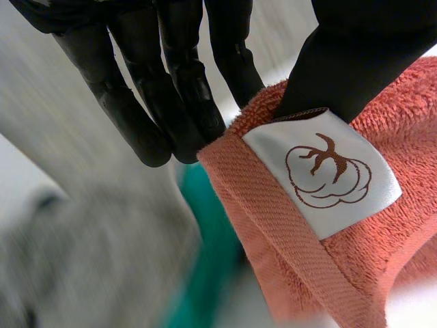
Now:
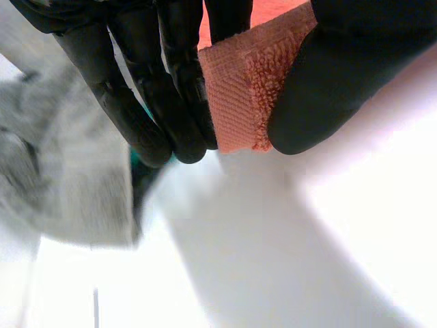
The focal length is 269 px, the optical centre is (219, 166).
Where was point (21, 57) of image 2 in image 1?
[49, 162]
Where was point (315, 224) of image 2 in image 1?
out of view
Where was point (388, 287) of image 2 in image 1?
out of view
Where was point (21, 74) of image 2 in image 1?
[46, 177]
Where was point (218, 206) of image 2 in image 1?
out of view
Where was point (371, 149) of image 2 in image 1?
out of view
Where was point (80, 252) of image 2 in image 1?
out of view
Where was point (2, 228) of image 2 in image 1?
out of view
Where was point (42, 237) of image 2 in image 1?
out of view
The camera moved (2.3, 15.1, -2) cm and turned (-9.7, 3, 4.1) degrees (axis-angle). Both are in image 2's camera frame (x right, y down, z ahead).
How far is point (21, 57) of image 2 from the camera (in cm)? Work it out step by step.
Same point in image 1: (49, 162)
Lens distortion: small
Without the rotation = (49, 162) rotated by (9.7, -3, -4.1) degrees = (25, 128)
Shift in y = 128 - 57 = 71 px
Pixels from centre = 128 - 166 = -38 px
Depth = (focal length · move down - pixels from centre · move ahead) / shift = (269 · 15.1 - (-38) · (-2)) / 71 = (4061.9 - 76) / 71 = 3985.9 / 71 = 56.1 cm
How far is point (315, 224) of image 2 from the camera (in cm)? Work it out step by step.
Same point in image 1: out of view, so can't triangulate
Estimated depth ≈ 17.1 cm
